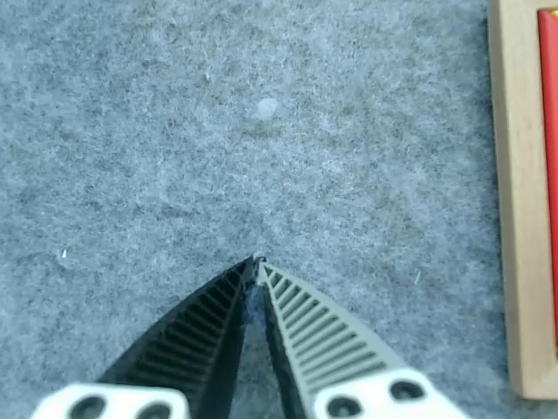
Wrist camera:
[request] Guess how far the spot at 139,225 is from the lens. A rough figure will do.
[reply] Maybe 0.14 m.
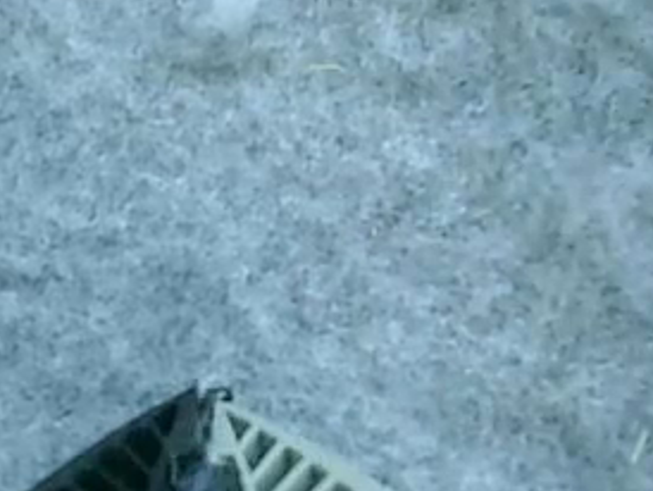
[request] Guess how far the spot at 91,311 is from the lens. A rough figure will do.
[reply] Maybe 0.13 m.
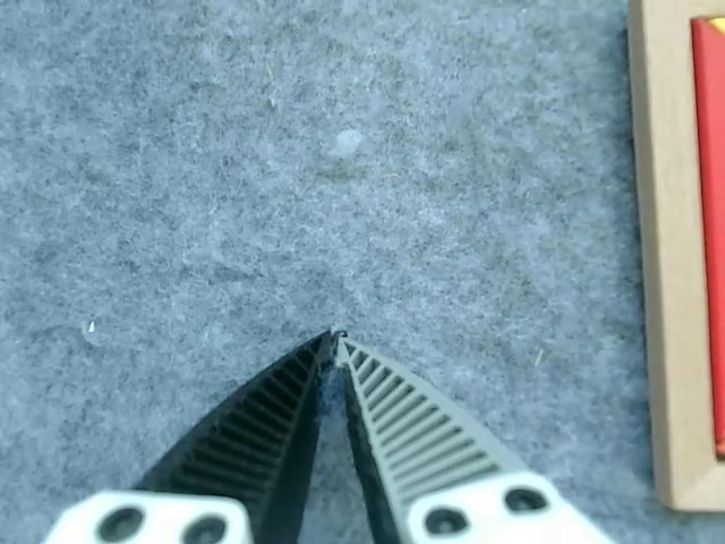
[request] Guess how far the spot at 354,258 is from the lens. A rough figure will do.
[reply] Maybe 0.13 m.
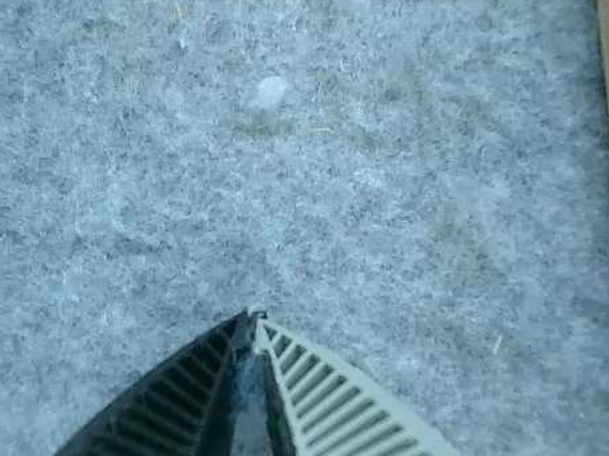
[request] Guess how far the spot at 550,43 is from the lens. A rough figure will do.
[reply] Maybe 0.13 m.
